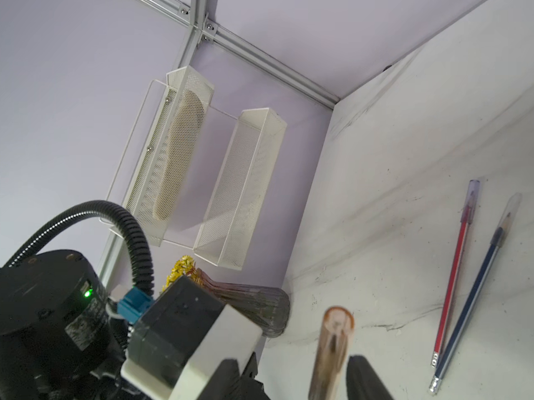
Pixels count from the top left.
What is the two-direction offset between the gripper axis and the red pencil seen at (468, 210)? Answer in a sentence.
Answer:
The in-plane displacement from the gripper axis to the red pencil seen at (468, 210) amounts to 19.5 centimetres right and 4.8 centimetres down.
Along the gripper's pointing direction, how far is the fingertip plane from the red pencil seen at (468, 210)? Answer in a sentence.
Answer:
To be level with the red pencil, the gripper must still advance 21.6 centimetres.
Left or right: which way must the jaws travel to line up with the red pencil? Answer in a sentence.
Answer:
With the gripper as reference, the red pencil sits to the right.
